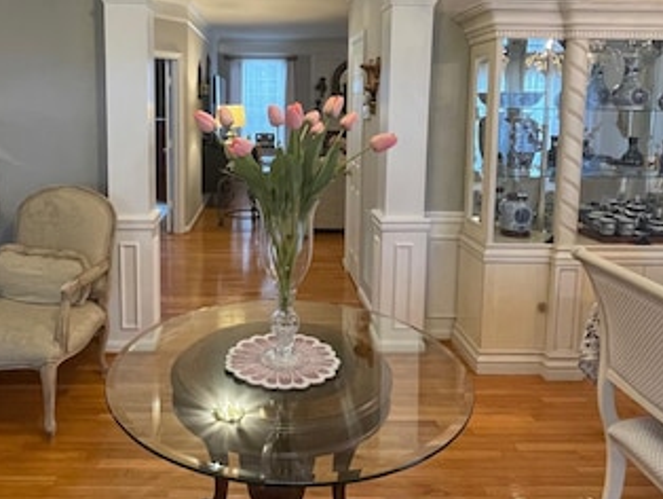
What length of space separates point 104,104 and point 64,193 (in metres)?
0.56

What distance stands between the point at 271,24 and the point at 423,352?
19.9 ft

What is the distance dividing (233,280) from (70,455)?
7.47 feet

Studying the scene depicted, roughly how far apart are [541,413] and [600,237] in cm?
97

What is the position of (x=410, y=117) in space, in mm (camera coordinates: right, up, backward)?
(404, 724, -3014)

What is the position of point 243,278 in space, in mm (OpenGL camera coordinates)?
(-740, -202, -4572)

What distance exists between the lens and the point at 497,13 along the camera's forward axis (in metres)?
2.75

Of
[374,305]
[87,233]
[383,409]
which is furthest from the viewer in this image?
[374,305]

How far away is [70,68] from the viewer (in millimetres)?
2900

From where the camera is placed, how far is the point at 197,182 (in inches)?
273

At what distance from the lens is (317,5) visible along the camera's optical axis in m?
5.60

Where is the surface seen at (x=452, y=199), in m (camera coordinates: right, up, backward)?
(0.67, 0.31, -3.36)

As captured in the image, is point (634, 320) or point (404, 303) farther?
point (404, 303)

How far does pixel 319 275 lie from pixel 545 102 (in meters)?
2.23

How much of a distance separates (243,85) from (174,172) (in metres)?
3.46

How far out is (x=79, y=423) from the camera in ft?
8.29

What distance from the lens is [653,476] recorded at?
6.08ft

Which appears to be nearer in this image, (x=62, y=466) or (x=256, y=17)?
(x=62, y=466)

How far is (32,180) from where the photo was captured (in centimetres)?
303

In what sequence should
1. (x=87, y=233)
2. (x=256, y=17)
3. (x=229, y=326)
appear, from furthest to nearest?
(x=256, y=17)
(x=87, y=233)
(x=229, y=326)

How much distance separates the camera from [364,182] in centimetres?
403

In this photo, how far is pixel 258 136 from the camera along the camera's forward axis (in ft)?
27.6

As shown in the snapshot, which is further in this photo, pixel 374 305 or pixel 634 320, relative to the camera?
pixel 374 305
